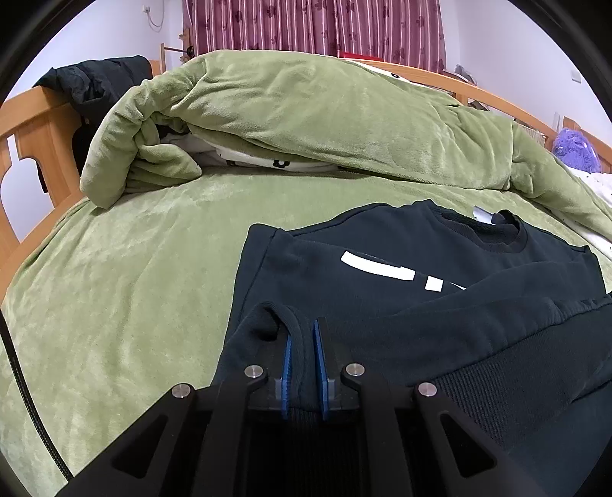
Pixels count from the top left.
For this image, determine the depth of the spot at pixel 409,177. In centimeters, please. 33.4 centimeters
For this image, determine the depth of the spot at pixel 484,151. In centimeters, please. 32.5 centimeters
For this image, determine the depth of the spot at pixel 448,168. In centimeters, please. 33.4 centimeters
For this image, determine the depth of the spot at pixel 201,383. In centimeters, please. 12.5 centimeters
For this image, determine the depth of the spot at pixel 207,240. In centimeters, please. 23.6 centimeters
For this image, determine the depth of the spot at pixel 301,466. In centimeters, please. 7.4 centimeters
